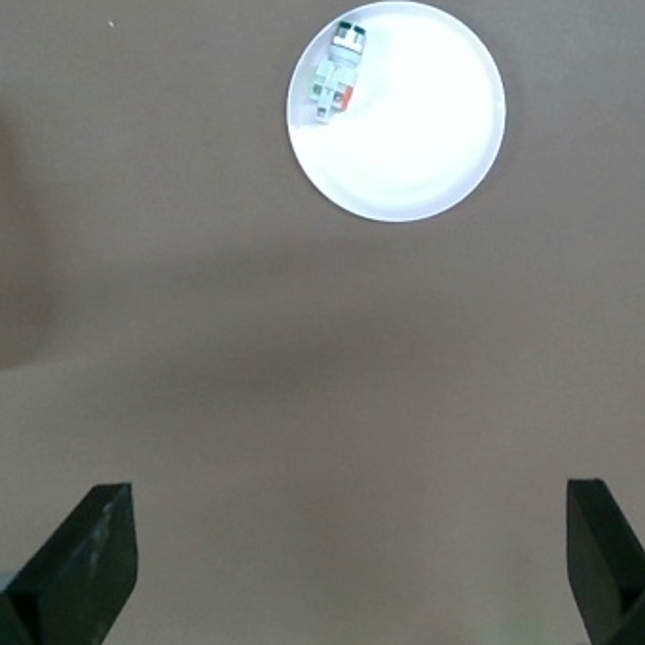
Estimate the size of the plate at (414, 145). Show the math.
Real span ~ 18.5 cm
Edges: (396, 0), (396, 221)
Apparent span = 221 - 0 = 221 px
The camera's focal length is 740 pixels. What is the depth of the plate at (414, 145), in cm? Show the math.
Distance = focal length * real span / apparent span = 740 * 18.5 / 221 = 61.9 cm
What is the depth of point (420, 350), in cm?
66.5
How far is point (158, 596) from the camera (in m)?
0.71
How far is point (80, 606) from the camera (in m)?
0.12
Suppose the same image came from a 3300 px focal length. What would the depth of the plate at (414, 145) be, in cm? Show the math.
Distance = focal length * real span / apparent span = 3300 * 18.5 / 221 = 276.2 cm
